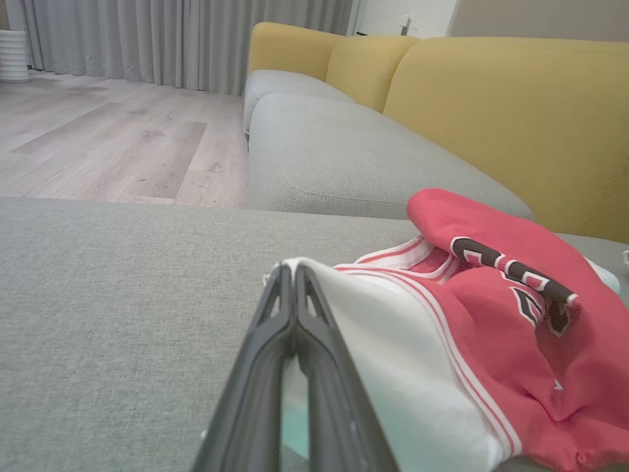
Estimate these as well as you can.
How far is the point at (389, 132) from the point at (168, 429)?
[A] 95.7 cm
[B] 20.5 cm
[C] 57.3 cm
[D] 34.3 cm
A
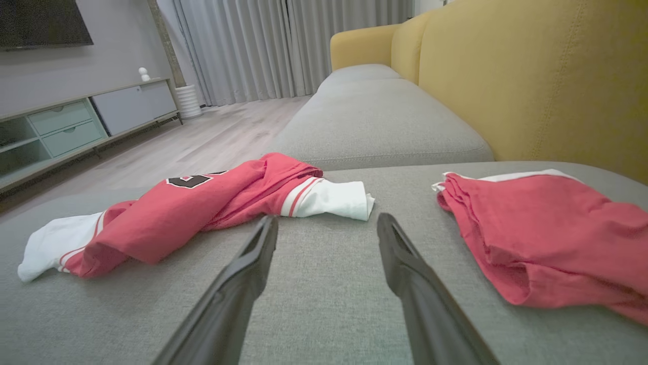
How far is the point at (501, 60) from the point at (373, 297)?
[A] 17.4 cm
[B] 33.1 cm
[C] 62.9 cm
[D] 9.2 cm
C
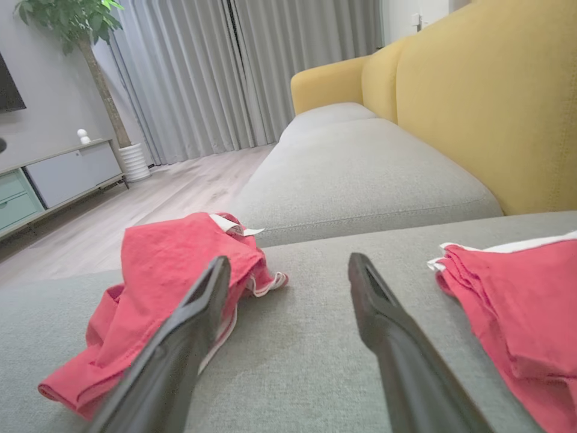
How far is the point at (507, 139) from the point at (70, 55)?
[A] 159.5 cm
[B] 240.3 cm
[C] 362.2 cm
C
